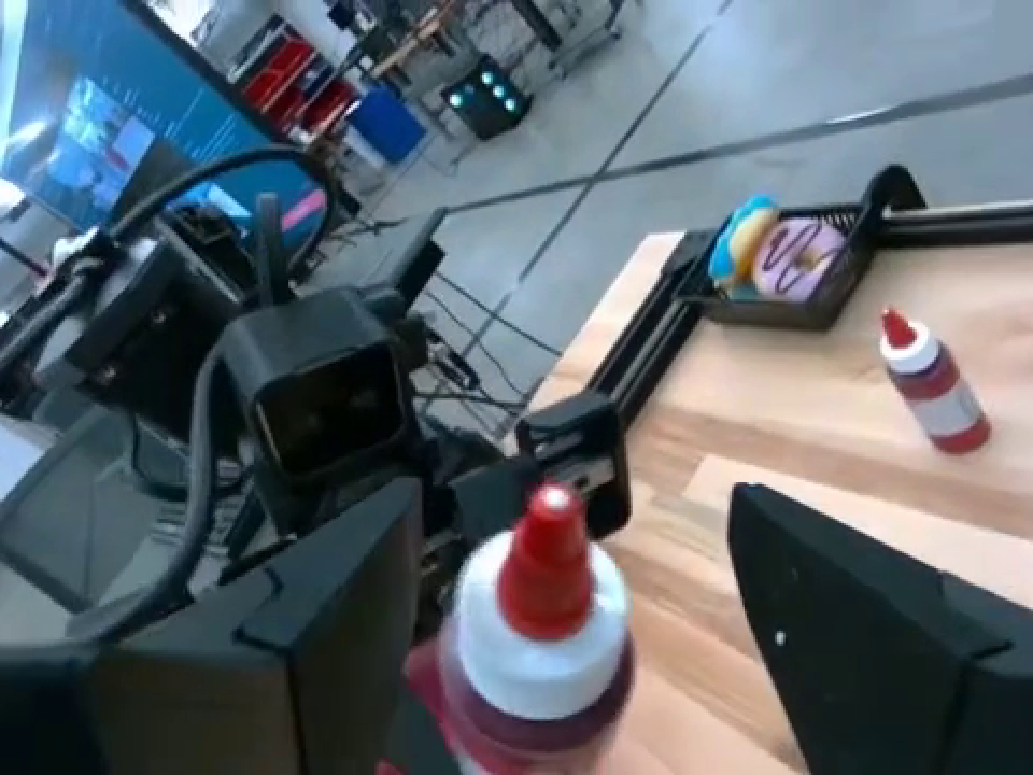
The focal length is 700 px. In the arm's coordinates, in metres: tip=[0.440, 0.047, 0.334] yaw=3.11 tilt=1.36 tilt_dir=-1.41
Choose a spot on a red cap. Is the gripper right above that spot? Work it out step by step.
Red cap: pixel (547, 578)
Going straight down, the gripper lands at: (581, 509)
Offset right in the image ≈ -0.008 m
Offset up in the image ≈ -0.008 m
Image right, in the arm's axes = (cos(yaw), sin(yaw)) = (cos(3.11), sin(3.11)) = (-1.000, 0.032)
Image up, in the arm's axes = (-sin(yaw), cos(yaw)) = (-0.032, -1.000)
Move = offset right · image right + offset up · image up = -0.008 · (-1.000, 0.032) + (-0.008) · (-0.032, -1.000) = (0.008, 0.008) m
Goal = tip + move = (0.440, 0.047) + (0.008, 0.008) = (0.448, 0.055) m
Length of the move = √(0.008² + 0.008²) = 0.011 m
Lined up (within 0.02 m)? 0.011 < 0.02, so yes
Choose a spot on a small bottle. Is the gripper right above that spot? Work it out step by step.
Small bottle: pixel (922, 367)
Going straight down, the gripper lands at: (581, 509)
Offset right in the image ≈ 0.067 m
Offset up in the image ≈ 0.255 m
Image right, in the arm's axes = (cos(yaw), sin(yaw)) = (cos(3.11), sin(3.11)) = (-1.000, 0.032)
Image up, in the arm's axes = (-sin(yaw), cos(yaw)) = (-0.032, -1.000)
Move = offset right · image right + offset up · image up = 0.067 · (-1.000, 0.032) + 0.255 · (-0.032, -1.000) = (-0.075, -0.253) m
Goal = tip + move = (0.440, 0.047) + (-0.075, -0.253) = (0.365, -0.206) m
Length of the move = √((-0.075)² + (-0.253)²) = 0.264 m
Lined up (within 0.02 m)? 0.264 ≥ 0.02, so no
